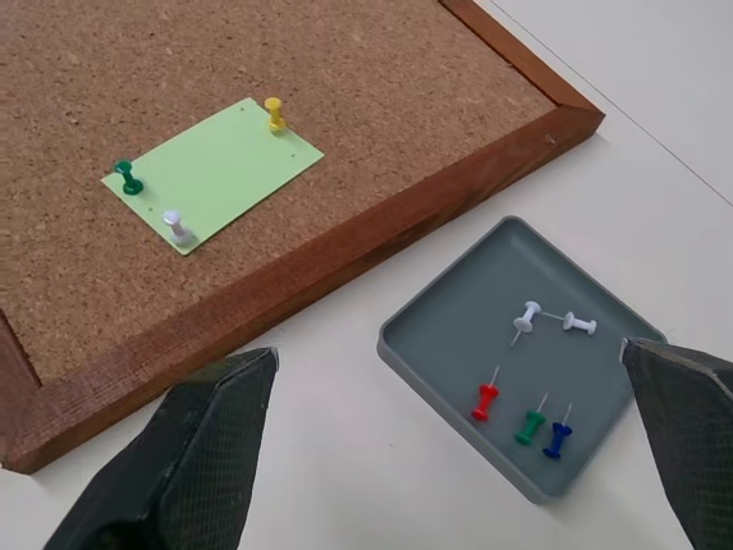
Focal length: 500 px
Q1. width of the grey tray at pixel (523, 385)? Roughly is fine.
A1. ~91 millimetres

Q2. depth from camera for the grey tray at pixel (523, 385)
Roughly is fine.
A2. ~200 millimetres

Q3. Tell me how far into the scene the green note at pixel (215, 170) sits, measured from the camera. Roughly is fine.
A3. ~213 millimetres

